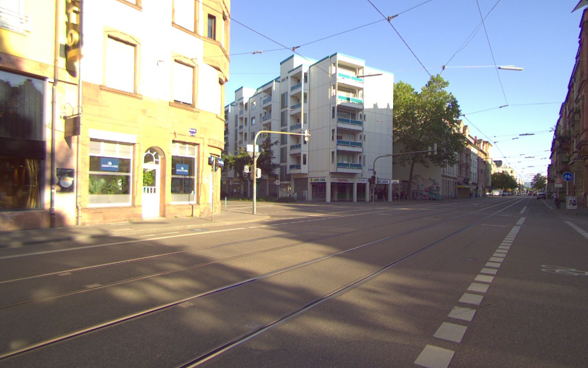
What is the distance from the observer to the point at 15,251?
301 inches

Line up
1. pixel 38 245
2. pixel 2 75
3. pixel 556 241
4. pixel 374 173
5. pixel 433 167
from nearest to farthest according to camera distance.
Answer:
pixel 38 245 < pixel 556 241 < pixel 2 75 < pixel 374 173 < pixel 433 167

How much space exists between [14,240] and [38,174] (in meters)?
3.46

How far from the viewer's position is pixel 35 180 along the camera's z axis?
11686mm

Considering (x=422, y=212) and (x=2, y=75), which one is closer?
(x=2, y=75)

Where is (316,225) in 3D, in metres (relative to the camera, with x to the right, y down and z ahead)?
(0.87, 1.54, 13.25)

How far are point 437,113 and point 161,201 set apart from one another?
47.5 m

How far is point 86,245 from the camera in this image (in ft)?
27.4

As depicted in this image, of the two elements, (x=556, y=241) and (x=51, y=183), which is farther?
(x=51, y=183)

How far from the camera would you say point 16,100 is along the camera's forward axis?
1123 cm

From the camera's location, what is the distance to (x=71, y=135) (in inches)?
482

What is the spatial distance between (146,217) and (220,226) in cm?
390

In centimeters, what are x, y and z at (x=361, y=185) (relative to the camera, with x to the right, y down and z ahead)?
(1073, 27, 5381)

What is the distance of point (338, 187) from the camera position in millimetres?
60752

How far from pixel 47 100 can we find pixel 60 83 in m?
0.73

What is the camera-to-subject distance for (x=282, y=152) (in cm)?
5373

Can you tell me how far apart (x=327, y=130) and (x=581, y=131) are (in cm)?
2631

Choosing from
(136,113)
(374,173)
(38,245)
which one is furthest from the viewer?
(374,173)

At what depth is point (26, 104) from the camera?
1150cm

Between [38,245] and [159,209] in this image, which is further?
[159,209]

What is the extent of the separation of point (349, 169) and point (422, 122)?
51.3 ft

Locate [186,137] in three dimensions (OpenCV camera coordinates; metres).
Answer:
(-5.14, -2.14, 16.42)

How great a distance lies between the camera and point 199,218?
14.7 metres
